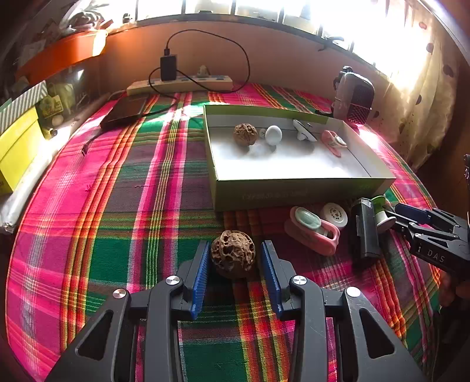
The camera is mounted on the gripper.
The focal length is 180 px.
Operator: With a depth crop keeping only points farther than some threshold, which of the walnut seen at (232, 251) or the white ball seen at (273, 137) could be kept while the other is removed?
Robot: the white ball
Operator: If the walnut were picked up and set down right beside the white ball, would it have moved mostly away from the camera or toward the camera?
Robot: away from the camera
